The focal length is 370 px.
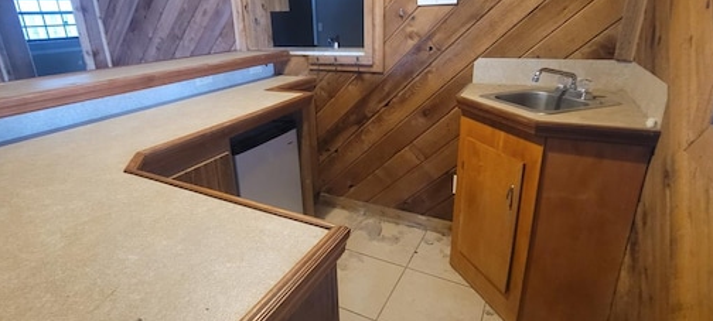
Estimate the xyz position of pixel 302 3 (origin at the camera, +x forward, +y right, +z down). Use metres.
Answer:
(5.25, -0.82, -2.32)

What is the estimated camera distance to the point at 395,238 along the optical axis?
7.90 ft

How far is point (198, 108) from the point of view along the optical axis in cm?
167

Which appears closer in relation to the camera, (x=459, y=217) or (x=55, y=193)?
(x=55, y=193)

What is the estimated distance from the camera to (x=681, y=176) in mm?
1105

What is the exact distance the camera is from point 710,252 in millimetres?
926

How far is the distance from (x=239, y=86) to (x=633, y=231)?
198 centimetres

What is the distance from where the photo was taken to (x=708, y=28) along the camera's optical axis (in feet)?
3.42

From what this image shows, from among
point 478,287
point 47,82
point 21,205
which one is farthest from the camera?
point 478,287

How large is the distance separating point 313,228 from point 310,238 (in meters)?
0.04

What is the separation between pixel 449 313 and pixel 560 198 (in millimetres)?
759

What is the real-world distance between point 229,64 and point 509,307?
6.13ft

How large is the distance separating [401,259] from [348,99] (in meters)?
1.06

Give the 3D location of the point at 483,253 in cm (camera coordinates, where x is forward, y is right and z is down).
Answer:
(184, 60, 45)

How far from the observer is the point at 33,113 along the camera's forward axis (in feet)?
4.18

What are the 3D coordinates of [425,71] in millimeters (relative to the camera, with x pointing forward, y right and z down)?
(2176, 395, -528)

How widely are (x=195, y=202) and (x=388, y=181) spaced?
1.78 metres

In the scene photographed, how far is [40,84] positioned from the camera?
4.68ft

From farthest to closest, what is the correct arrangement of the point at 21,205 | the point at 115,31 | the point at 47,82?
the point at 115,31 → the point at 47,82 → the point at 21,205

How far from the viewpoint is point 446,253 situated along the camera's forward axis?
225 centimetres

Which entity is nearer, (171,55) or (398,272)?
(398,272)

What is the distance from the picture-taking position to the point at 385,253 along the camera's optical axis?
2252mm

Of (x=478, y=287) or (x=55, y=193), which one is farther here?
(x=478, y=287)
